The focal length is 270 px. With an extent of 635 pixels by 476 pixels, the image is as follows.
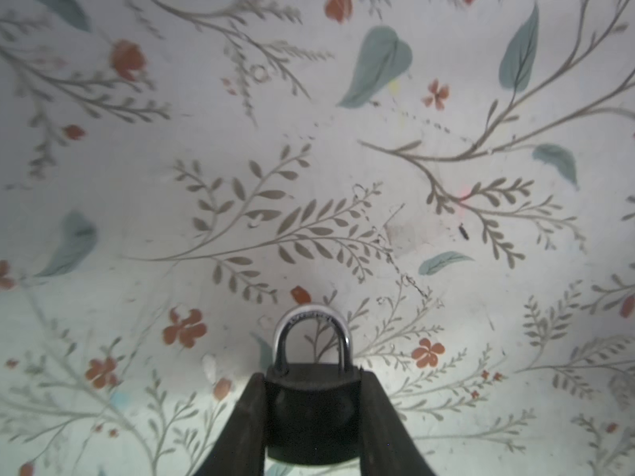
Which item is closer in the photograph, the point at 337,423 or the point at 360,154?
the point at 337,423

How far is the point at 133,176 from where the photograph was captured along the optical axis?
98 mm

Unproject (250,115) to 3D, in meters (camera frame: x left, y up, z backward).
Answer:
(0.025, 0.043, -0.100)

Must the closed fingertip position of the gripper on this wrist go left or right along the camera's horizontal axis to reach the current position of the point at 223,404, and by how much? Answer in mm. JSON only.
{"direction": "left", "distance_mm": 38}

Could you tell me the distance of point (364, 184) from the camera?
0.11 metres

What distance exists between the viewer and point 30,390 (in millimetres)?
103

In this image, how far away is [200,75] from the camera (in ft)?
0.32

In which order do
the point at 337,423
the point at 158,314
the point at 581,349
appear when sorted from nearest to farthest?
the point at 337,423
the point at 158,314
the point at 581,349

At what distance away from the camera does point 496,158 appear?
0.369 ft

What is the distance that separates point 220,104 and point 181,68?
1.7 cm

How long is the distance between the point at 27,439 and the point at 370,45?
0.653 feet

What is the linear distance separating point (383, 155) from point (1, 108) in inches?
5.41

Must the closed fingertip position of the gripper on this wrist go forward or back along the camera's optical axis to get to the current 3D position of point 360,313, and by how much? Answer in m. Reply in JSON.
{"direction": "forward", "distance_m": 0.020}

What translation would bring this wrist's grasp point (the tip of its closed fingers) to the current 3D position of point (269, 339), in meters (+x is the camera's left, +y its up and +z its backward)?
(0.019, 0.010, -0.017)

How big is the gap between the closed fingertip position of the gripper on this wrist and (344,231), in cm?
5.6

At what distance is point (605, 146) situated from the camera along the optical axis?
11.7 cm

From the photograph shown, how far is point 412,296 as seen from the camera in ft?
0.38

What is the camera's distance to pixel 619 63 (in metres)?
0.11

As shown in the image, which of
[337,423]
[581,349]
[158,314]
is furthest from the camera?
[581,349]

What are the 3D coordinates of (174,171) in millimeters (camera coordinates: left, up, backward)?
(53, 23, -99)

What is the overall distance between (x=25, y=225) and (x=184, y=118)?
68mm

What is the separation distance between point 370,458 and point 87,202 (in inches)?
4.81

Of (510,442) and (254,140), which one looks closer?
(254,140)

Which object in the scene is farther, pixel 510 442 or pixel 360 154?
pixel 510 442

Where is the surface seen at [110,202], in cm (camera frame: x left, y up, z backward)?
(7.6, 1.3, -9.8)

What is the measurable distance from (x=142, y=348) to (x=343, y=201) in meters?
0.10

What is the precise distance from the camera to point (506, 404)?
12.9cm
